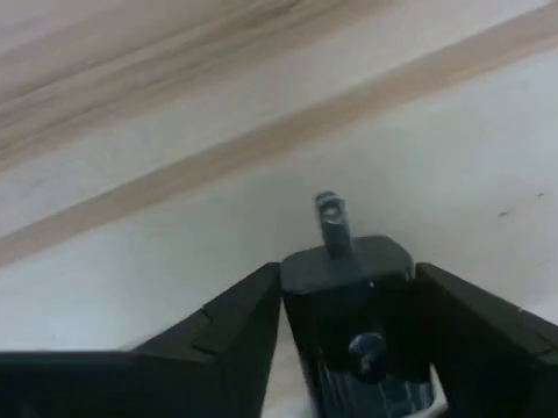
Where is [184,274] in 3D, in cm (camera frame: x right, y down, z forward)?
(-2.8, 2.0, 11.5)

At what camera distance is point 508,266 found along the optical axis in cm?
11.3

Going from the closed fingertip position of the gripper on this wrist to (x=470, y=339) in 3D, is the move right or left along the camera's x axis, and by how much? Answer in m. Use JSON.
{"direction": "right", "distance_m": 0.017}

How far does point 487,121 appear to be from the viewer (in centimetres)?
10.7

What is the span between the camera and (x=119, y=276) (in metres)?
0.115

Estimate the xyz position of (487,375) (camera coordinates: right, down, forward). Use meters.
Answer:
(0.039, 0.031, 0.066)

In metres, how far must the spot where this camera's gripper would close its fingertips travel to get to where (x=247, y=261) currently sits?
0.031

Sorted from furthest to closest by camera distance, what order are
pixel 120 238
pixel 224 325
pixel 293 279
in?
pixel 120 238 > pixel 293 279 > pixel 224 325

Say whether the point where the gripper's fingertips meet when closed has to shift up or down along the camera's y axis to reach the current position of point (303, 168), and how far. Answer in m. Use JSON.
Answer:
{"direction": "up", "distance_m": 0.031}

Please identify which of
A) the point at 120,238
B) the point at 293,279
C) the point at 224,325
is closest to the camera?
the point at 224,325

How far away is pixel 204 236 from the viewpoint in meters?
0.113

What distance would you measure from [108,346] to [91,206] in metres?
0.043

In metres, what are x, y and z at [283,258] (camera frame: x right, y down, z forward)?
(0.002, 0.015, 0.114)

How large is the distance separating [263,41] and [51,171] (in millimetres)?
69

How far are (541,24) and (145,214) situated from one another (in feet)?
0.420

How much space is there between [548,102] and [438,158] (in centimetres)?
3.7

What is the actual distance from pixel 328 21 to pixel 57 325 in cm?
11.9

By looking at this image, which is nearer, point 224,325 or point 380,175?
point 224,325

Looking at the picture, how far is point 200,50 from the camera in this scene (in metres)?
0.106

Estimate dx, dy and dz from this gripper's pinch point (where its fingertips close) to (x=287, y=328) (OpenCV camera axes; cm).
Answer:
(-1.8, 1.7, 0.9)

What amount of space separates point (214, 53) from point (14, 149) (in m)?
0.061

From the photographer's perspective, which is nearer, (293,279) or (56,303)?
(293,279)

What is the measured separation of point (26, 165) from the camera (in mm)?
111

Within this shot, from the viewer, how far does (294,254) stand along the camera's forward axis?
0.344ft

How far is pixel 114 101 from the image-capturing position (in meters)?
0.109

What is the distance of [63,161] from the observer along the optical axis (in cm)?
11.1
